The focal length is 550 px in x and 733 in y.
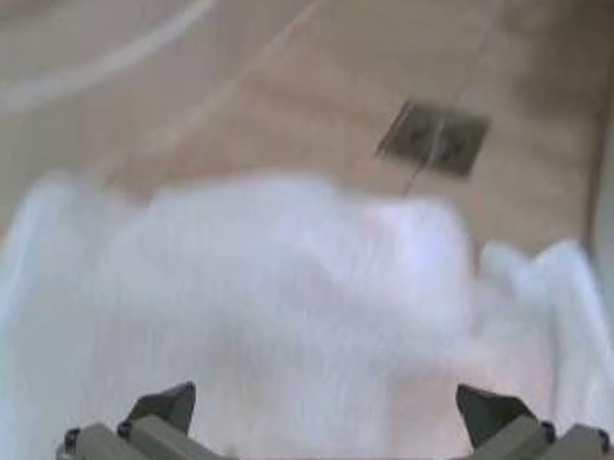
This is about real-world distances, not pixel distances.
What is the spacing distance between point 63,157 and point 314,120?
282 millimetres

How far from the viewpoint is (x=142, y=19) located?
59.1cm

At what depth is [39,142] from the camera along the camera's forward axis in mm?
563

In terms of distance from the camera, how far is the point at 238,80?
72.1cm

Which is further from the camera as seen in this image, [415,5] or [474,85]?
[415,5]

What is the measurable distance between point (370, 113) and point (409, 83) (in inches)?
2.97

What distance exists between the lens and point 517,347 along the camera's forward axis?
368 millimetres

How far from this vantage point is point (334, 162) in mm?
601

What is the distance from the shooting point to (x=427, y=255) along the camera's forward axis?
38.1 centimetres

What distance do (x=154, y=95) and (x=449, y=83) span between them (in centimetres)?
36.2

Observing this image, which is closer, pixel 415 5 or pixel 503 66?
pixel 503 66

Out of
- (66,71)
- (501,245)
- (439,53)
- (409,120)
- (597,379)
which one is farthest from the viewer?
(439,53)

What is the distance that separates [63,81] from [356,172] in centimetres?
31.2

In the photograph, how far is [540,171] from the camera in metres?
0.577

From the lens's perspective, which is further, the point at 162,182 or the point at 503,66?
the point at 503,66

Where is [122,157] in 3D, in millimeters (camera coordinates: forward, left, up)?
(617, 209, 62)

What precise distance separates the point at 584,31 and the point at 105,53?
619mm

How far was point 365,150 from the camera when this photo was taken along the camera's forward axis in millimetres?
615

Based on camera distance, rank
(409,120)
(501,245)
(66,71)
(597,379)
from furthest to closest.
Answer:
(409,120) > (66,71) > (501,245) > (597,379)

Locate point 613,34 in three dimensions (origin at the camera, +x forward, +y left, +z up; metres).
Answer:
(0.737, -0.412, 0.198)

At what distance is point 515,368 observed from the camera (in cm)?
36.2

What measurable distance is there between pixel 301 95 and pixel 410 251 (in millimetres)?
351

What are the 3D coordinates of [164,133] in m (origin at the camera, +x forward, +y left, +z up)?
(0.645, 0.168, 0.085)
